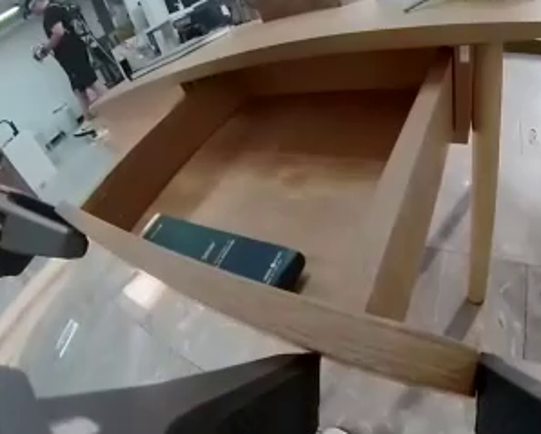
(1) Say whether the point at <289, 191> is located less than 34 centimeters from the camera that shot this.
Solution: Yes.
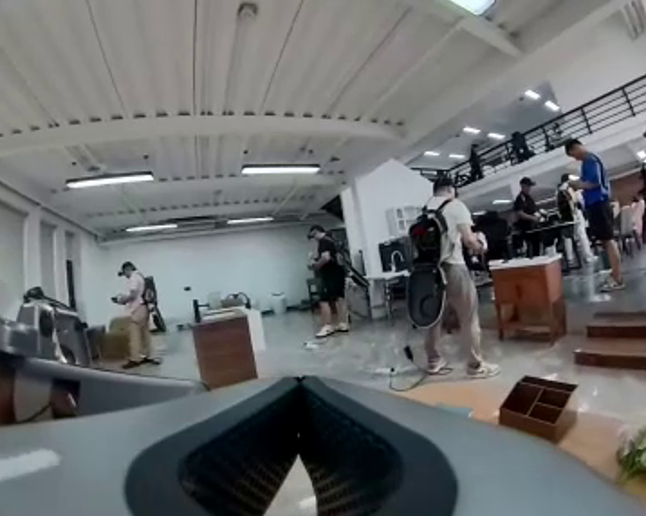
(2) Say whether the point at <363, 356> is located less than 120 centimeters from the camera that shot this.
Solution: No.
